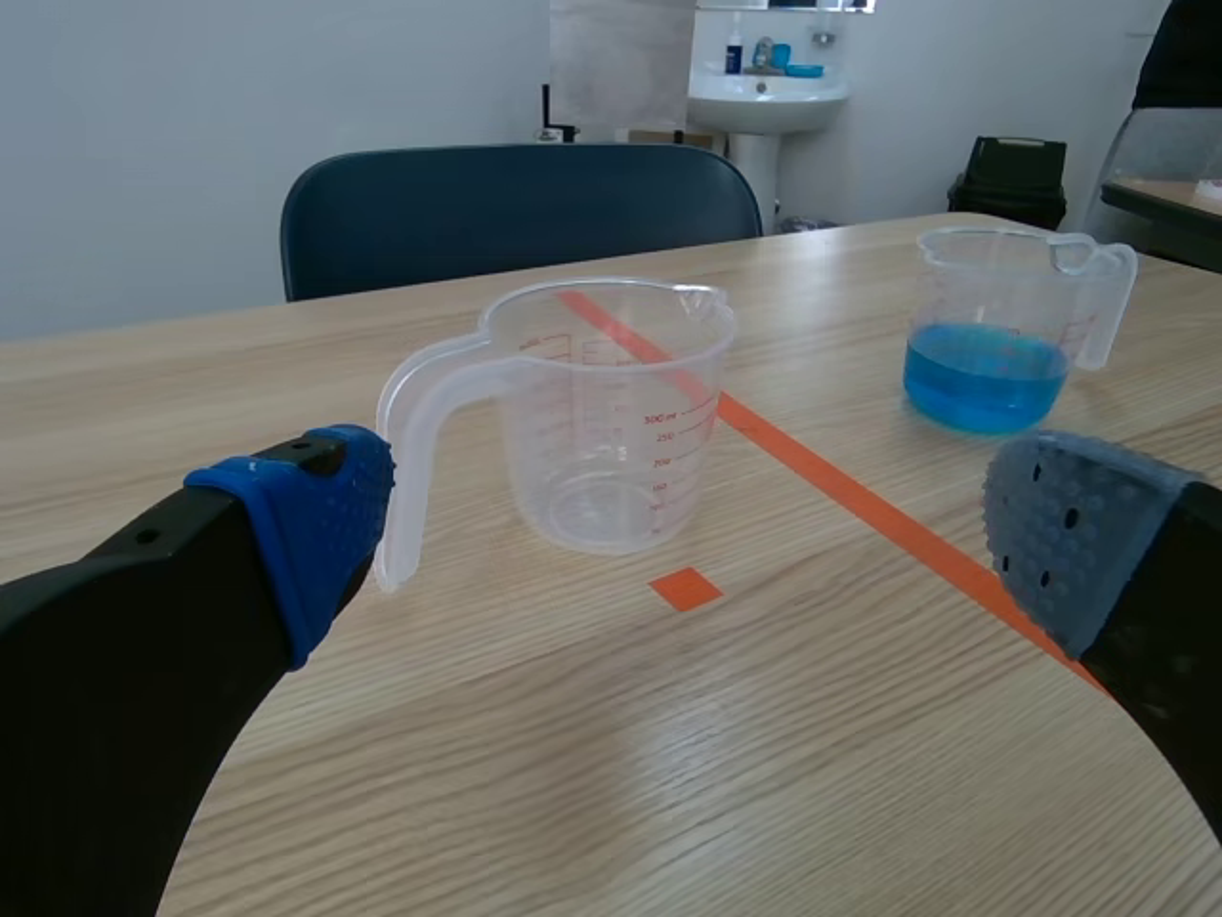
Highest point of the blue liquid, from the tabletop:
2.0 inches.
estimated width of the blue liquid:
3.0 inches.
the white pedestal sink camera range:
85.9 inches.
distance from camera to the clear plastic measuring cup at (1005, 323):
14.0 inches.
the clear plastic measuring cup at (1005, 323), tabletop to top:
3.3 inches.
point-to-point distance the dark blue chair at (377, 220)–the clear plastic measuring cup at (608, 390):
18.8 inches.
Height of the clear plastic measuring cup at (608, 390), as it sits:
3.5 inches.
